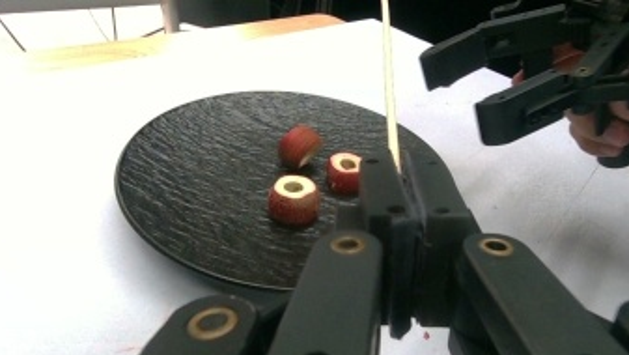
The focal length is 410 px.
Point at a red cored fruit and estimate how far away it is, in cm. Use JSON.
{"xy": [293, 200], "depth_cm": 22.9}
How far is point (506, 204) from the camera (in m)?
0.315
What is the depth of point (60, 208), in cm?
22.8
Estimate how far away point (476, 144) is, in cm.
38.2
